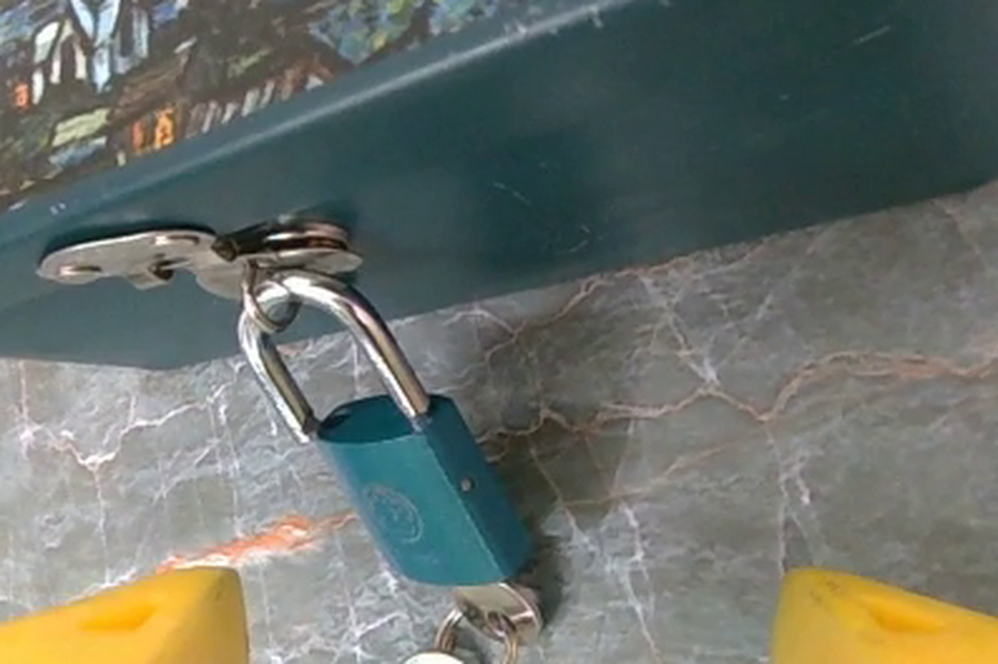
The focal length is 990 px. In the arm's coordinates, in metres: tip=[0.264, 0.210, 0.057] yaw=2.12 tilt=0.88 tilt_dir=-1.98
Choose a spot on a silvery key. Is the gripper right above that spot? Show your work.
Silvery key: pixel (501, 607)
Where the gripper would land: (702, 576)
Gap right in the image ≈ -0.029 m
Gap up in the image ≈ -0.006 m
Image right, in the arm's axes = (cos(yaw), sin(yaw)) = (cos(2.12), sin(2.12)) = (-0.522, 0.853)
Image up, in the arm's axes = (-sin(yaw), cos(yaw)) = (-0.853, -0.522)
Move = gap right × image right + gap up × image up = -0.029 × (-0.522, 0.853) + (-0.006) × (-0.853, -0.522) = (0.020, -0.022) m
Goal = tip + move = (0.264, 0.210) + (0.020, -0.022) = (0.284, 0.188) m
Length of the move = √(0.020² + (-0.022)²) = 0.030 m
Lined up (within 0.02 m)? 0.030 ≥ 0.02, so no
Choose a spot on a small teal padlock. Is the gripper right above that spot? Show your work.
Small teal padlock: pixel (423, 496)
Where the gripper would land: (702, 576)
Gap right in the image ≈ -0.028 m
Gap up in the image ≈ 0.010 m
Image right, in the arm's axes = (cos(yaw), sin(yaw)) = (cos(2.12), sin(2.12)) = (-0.522, 0.853)
Image up, in the arm's axes = (-sin(yaw), cos(yaw)) = (-0.853, -0.522)
Move = gap right × image right + gap up × image up = -0.028 × (-0.522, 0.853) + 0.010 × (-0.853, -0.522) = (0.006, -0.029) m
Goal = tip + move = (0.264, 0.210) + (0.006, -0.029) = (0.270, 0.181) m
Length of the move = √(0.006² + (-0.029)²) = 0.030 m
Lined up (within 0.02 m)? 0.030 ≥ 0.02, so no
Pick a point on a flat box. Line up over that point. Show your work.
Flat box: pixel (647, 142)
Where the gripper would land: (702, 576)
Gap right in the image ≈ 0.018 m (measured in the arm's xy plane; from this camera angle, the point appears left of the landing spot)
Gap up in the image ≈ 0.042 m
Image right, in the arm's axes = (cos(yaw), sin(yaw)) = (cos(2.12), sin(2.12)) = (-0.522, 0.853)
Image up, in the arm's axes = (-sin(yaw), cos(yaw)) = (-0.853, -0.522)
Move = gap right × image right + gap up × image up = 0.018 × (-0.522, 0.853) + 0.042 × (-0.853, -0.522) = (-0.045, -0.007) m
Goal = tip + move = (0.264, 0.210) + (-0.045, -0.007) = (0.219, 0.203) m
Length of the move = √((-0.045)² + (-0.007)²) = 0.046 m
Lined up already (within 0.02 m)? 0.046 ≥ 0.02, so no
